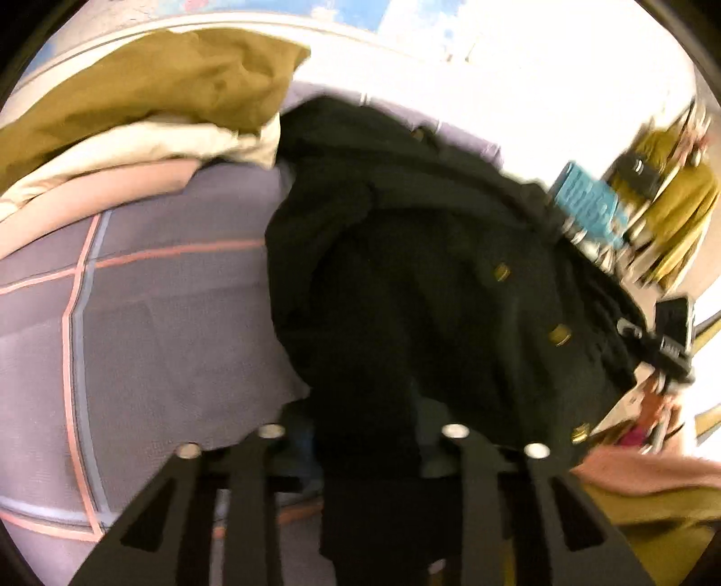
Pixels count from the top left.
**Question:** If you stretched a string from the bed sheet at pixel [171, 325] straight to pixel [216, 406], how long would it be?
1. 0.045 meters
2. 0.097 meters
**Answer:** 1

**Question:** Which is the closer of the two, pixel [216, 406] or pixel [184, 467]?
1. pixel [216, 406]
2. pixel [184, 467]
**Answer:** 2

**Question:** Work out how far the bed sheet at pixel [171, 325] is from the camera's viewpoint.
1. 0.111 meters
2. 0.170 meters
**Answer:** 1

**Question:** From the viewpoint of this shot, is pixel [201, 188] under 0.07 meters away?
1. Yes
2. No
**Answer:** 2

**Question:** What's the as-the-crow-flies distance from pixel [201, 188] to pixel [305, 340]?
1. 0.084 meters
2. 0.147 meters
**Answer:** 2

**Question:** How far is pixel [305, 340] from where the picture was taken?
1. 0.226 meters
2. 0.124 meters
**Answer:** 2

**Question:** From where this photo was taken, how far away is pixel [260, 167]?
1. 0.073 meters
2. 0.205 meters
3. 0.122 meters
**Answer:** 2

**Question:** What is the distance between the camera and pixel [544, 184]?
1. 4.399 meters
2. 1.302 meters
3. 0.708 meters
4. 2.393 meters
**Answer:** 3

